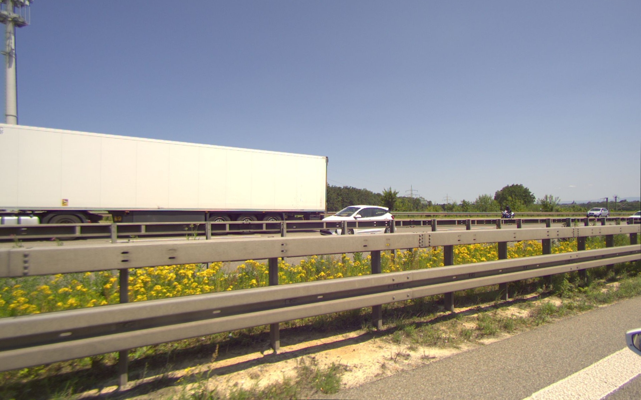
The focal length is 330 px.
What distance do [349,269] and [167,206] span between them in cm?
1065

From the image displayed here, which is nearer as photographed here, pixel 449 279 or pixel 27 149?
pixel 449 279

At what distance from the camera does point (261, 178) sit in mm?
16092

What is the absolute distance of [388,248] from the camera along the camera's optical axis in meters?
3.90

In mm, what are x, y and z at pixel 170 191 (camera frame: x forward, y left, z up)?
(14094, 6527, 448)

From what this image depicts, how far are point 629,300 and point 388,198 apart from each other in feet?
120

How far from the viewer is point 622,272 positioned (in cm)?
733

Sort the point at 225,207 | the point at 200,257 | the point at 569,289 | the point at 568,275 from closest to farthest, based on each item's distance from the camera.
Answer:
the point at 200,257, the point at 569,289, the point at 568,275, the point at 225,207

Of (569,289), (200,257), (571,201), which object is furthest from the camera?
(571,201)

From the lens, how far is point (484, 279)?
4.46 metres

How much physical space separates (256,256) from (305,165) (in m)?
14.4

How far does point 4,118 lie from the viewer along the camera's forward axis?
4823 cm

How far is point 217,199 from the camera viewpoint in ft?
49.6

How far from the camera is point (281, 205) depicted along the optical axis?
16717mm

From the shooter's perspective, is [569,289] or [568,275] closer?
[569,289]

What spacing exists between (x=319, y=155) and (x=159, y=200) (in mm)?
8066

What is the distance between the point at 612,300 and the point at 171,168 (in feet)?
47.6

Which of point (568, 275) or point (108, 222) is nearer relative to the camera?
point (108, 222)

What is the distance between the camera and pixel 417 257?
6561mm

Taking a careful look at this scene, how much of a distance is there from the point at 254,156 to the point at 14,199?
8.98 metres

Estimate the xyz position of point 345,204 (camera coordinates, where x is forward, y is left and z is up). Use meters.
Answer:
(18.68, -1.25, -0.10)

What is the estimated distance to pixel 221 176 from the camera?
15146 mm

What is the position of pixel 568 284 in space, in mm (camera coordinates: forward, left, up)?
(5923, -4427, -1425)
